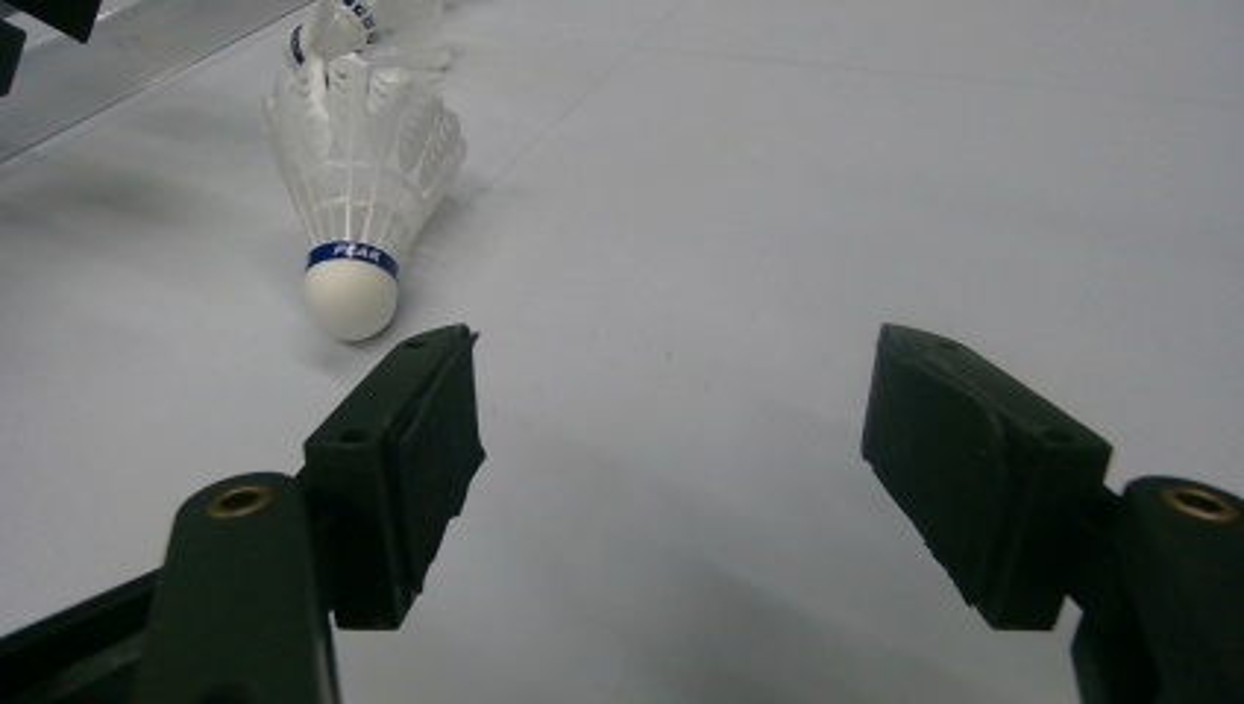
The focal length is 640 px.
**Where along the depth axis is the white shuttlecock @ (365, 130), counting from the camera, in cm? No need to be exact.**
It's about 19 cm away.

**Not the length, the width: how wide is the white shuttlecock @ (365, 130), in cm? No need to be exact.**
About 5 cm across.

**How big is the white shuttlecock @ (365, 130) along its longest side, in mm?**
I make the white shuttlecock @ (365, 130) about 70 mm.

